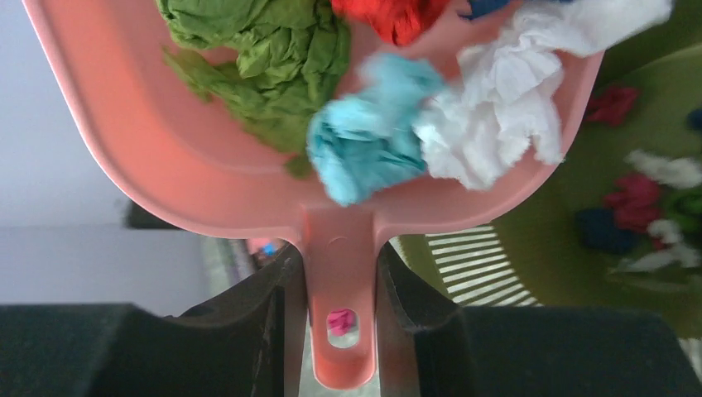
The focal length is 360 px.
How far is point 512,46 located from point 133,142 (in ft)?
0.38

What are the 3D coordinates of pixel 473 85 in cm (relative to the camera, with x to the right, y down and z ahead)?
(3.5, -3.4, 10.8)

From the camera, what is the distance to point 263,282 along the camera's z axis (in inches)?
3.62

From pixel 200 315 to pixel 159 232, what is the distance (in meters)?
1.10

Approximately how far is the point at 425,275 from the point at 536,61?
4.91 inches

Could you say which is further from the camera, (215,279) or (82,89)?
(215,279)

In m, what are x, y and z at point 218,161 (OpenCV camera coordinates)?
(-0.050, -0.013, 0.128)

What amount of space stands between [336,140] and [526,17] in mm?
65

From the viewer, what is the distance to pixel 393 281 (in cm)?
9.3

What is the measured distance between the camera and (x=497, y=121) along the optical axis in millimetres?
109

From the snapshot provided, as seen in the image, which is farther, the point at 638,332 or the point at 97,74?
the point at 97,74

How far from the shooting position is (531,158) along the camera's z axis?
11.2 cm

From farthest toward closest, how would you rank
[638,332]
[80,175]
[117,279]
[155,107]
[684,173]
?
[117,279]
[80,175]
[684,173]
[155,107]
[638,332]

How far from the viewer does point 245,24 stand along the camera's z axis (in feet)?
0.35

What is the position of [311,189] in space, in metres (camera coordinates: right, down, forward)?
(-0.016, -0.002, 0.126)

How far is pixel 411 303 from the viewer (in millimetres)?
77

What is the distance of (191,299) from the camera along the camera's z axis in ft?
3.31

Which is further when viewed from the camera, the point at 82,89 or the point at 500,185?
the point at 500,185

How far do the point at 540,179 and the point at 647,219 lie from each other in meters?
0.31

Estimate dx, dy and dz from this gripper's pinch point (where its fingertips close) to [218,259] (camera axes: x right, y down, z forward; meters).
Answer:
(-0.387, 0.159, 0.867)

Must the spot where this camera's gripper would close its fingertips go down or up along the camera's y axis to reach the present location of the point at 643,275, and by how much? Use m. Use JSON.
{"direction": "down", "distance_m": 0.055}

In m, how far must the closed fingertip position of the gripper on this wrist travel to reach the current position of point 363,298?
0.03

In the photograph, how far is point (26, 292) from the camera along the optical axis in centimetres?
78.7

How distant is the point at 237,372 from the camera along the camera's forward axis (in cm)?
5.7

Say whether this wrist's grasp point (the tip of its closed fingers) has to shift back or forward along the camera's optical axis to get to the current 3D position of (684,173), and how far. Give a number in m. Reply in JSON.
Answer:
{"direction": "forward", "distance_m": 0.162}

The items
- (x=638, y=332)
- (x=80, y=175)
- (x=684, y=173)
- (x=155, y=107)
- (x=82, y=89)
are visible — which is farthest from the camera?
(x=80, y=175)
